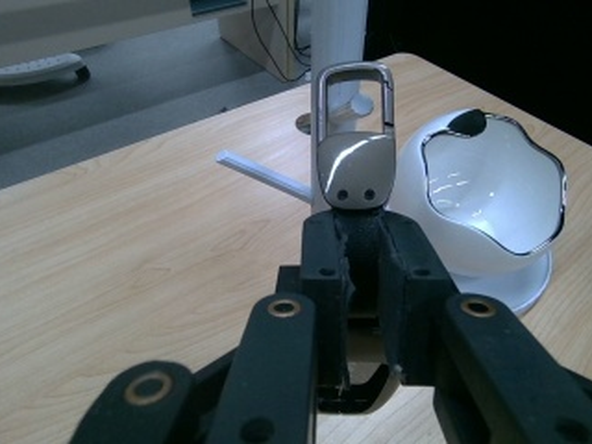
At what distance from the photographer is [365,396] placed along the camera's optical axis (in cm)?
10.3

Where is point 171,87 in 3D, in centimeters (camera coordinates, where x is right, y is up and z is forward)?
(-51.9, 56.0, 169.2)

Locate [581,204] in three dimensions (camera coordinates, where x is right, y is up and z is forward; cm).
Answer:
(29.7, 1.8, 39.9)

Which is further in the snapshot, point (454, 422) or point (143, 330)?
point (143, 330)

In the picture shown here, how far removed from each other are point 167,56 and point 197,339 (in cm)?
188.1

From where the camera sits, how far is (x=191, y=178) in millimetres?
421

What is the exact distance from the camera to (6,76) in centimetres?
151.4

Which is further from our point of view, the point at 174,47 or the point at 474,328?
the point at 174,47

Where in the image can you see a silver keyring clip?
(354,139)

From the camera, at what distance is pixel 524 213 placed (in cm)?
32.2

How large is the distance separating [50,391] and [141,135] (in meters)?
1.320

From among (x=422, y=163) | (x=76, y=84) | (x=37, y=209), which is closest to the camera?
(x=422, y=163)

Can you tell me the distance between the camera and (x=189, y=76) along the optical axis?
5.772 feet

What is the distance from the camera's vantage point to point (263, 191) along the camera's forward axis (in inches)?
16.05

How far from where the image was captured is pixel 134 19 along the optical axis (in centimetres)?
129.3

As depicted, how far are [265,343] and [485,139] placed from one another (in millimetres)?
324

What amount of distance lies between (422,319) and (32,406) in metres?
0.290

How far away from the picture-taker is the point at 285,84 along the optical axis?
68.36 inches
